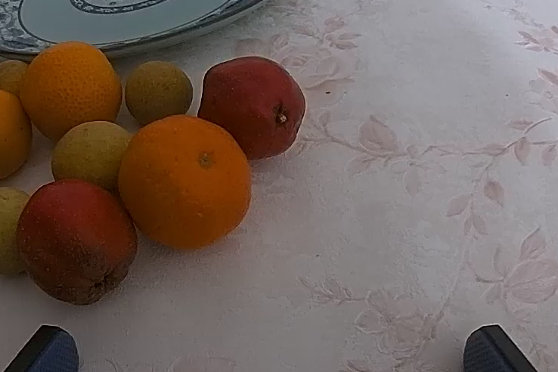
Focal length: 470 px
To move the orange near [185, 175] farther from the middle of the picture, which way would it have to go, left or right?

left

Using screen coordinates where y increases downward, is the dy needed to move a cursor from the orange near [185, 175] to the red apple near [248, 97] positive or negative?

negative

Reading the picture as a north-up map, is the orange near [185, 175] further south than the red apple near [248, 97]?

yes

